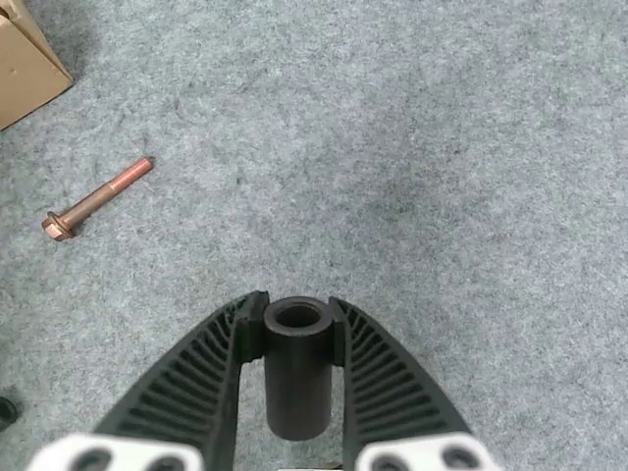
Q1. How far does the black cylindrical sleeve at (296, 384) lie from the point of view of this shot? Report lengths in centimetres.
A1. Approximately 12.6 cm.

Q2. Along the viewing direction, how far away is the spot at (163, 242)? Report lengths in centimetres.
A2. Approximately 28.4 cm.

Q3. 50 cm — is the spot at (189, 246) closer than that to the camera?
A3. Yes.

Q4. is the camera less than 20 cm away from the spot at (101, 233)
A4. No.

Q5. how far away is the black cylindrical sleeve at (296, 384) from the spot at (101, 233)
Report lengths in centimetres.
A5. Approximately 21.4 cm.

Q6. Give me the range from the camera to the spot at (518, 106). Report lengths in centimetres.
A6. Approximately 30.5 cm.

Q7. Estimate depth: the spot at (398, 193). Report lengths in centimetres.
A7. Approximately 29.1 cm.

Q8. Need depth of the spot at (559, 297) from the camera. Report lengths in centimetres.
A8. Approximately 27.4 cm.

